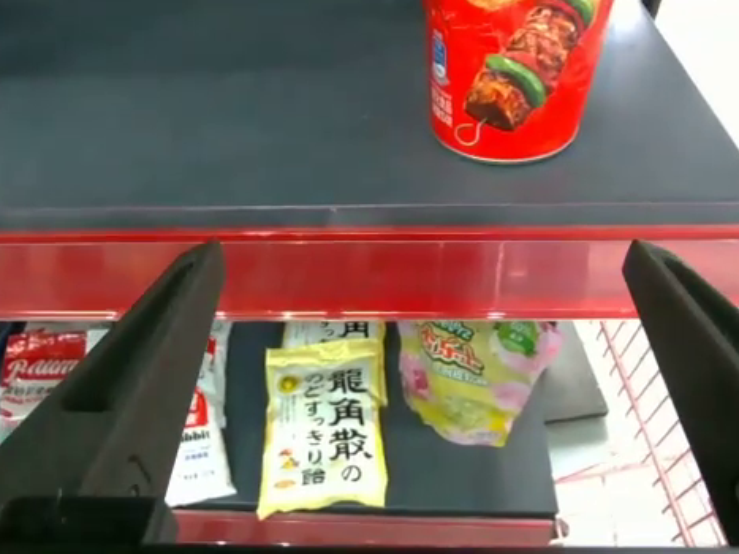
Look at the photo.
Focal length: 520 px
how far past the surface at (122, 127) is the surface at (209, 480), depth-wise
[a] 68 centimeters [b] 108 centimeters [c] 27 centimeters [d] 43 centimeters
c
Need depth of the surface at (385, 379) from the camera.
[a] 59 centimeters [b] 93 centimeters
a
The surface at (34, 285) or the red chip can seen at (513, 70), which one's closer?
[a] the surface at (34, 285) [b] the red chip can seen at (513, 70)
b
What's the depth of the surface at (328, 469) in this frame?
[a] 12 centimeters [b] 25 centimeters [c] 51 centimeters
c
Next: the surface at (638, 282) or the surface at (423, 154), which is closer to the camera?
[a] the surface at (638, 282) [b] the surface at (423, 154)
a
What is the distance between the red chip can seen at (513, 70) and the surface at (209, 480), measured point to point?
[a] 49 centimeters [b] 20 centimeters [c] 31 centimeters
a
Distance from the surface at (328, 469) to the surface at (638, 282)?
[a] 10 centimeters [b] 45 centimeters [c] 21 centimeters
b
